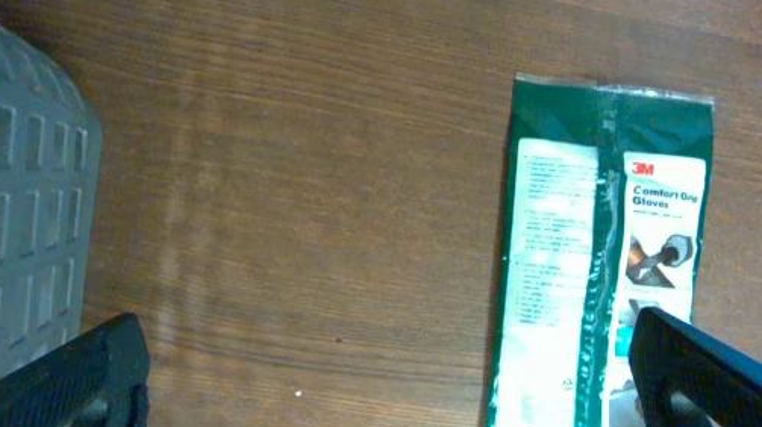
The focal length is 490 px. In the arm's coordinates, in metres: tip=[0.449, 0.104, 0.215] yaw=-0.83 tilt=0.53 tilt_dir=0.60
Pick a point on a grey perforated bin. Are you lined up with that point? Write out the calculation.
Grey perforated bin: pixel (2, 120)
Going straight down, the gripper lands at: (360, 240)
Error right in the image ≈ -0.149 m
Error up in the image ≈ 0.056 m
Image right, in the arm's axes = (cos(yaw), sin(yaw)) = (cos(-0.83), sin(-0.83)) = (0.675, -0.738)
Image up, in the arm's axes = (-sin(yaw), cos(yaw)) = (0.738, 0.675)
Move = error right · image right + error up · image up = -0.149 · (0.675, -0.738) + 0.056 · (0.738, 0.675) = (-0.059, 0.148) m
New position = tip + move = (0.449, 0.104) + (-0.059, 0.148) = (0.390, 0.252) m
Length of the move = √((-0.059)² + 0.148²) = 0.159 m
Lined up (within 0.02 m)? 0.159 ≥ 0.02, so no
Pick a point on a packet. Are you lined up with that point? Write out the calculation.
Packet: pixel (611, 143)
Going straight down, the gripper lands at: (360, 240)
Error right in the image ≈ 0.166 m
Error up in the image ≈ 0.066 m
Image right, in the arm's axes = (cos(yaw), sin(yaw)) = (cos(-0.83), sin(-0.83)) = (0.675, -0.738)
Image up, in the arm's axes = (-sin(yaw), cos(yaw)) = (0.738, 0.675)
Move = error right · image right + error up · image up = 0.166 · (0.675, -0.738) + 0.066 · (0.738, 0.675) = (0.161, -0.078) m
New position = tip + move = (0.449, 0.104) + (0.161, -0.078) = (0.610, 0.026) m
Length of the move = √(0.161² + (-0.078)²) = 0.179 m
Lined up (within 0.02 m)? 0.179 ≥ 0.02, so no
